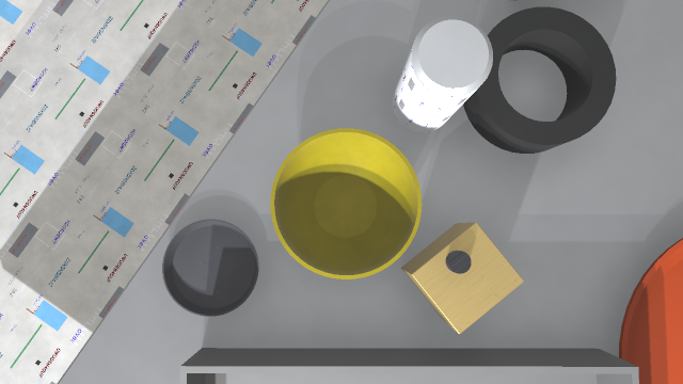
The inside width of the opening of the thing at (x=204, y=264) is 3.1 inches.
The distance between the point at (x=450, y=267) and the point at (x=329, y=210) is 5.0 inches.
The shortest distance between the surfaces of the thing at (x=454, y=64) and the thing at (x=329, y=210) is 1.1 inches.
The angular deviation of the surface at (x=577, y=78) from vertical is 0 degrees.
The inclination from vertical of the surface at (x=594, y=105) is 90 degrees.
